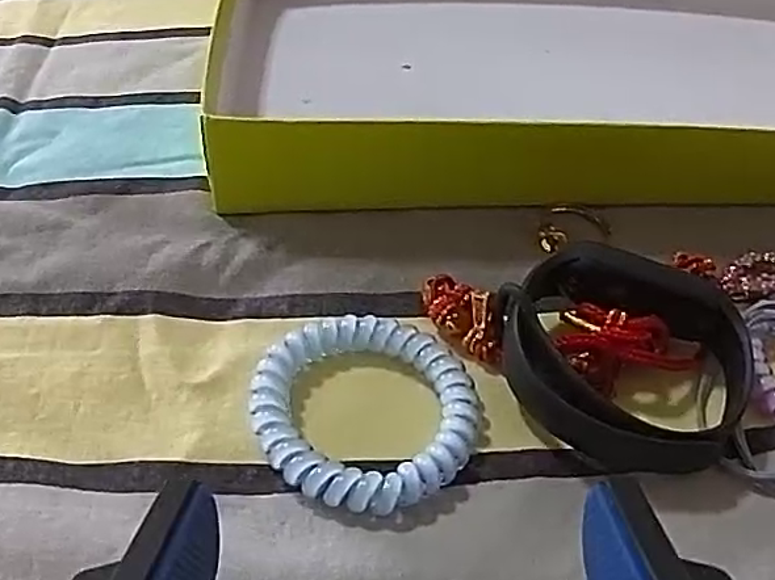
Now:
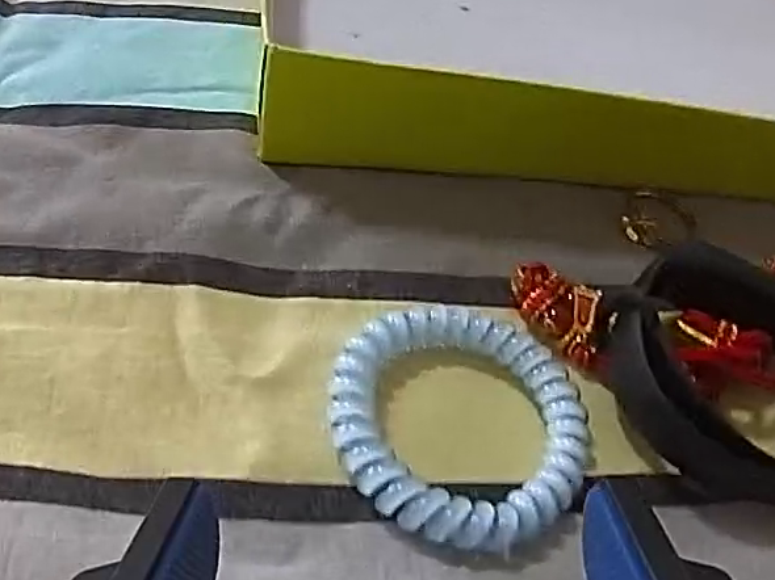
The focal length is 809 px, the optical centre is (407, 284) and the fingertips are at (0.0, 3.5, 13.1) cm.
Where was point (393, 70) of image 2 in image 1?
[326, 125]
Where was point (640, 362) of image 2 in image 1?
[519, 352]
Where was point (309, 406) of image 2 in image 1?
[237, 403]
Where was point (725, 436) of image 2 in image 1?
[611, 413]
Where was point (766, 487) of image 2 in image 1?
[661, 458]
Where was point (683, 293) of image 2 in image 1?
[578, 290]
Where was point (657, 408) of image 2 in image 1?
[541, 392]
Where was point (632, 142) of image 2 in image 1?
[559, 163]
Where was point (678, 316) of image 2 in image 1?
[569, 310]
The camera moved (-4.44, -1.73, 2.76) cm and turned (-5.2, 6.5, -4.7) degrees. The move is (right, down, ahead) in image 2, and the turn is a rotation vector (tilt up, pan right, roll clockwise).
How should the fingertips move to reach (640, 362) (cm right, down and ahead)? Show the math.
Same point in image 1: (519, 352)
Lens distortion: small
Without the rotation = (519, 352) rotated by (5.2, -6.5, 4.7) degrees = (423, 283)
Parallax in x = 423 − 640 = -217 px
Pixels from centre = 423 − 407 = 16 px
Depth = (focal length × move right − pixels from centre × move ahead) / parallax = (809 × (-4.44) − 16 × 2.76) / (-217) = (-3591.96 − 44.16) / (-217) = -3636.12 / (-217) = 16.8 cm
Right of the camera ≈ 5.0 cm
Down from the camera ≈ 1.7 cm
From the fingertips = (right, down, depth) − fingertips = (5.0, 1.7, 16.8) − (0.0, 3.5, 13.1) = (5.0, -1.8, 3.7) cm
Would closing now pinch that exact spot? no
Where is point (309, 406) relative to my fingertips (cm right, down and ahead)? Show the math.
Same point in image 1: (237, 403)
Lens distortion: small
Without the rotation = (237, 403) rotated by (5.2, -6.5, 4.7) degrees = (134, 313)
Parallax in x = 134 − 309 = -175 px
Pixels from centre = 134 − 407 = -273 px
Depth = (focal length × move right − pixels from centre × move ahead) / parallax = (809 × (-4.44) − (-273) × 2.76) / (-175) = (-3591.96 − (-753.48)) / (-175) = -2838.48 / (-175) = 16.2 cm
Right of the camera = (x − centre x) × depth / focal length = (309 − 407) × 16.2 / 809 = -2.0 cm
Down from the camera = (y − centre y) × depth / focal length = (406 − 284) × 16.2 / 809 = 2.4 cm
From the fingertips = (right, down, depth) − fingertips = (-2.0, 2.4, 16.2) − (0.0, 3.5, 13.1) = (-2.0, -1.1, 3.1) cm
Would closing now pinch that exact spot? no
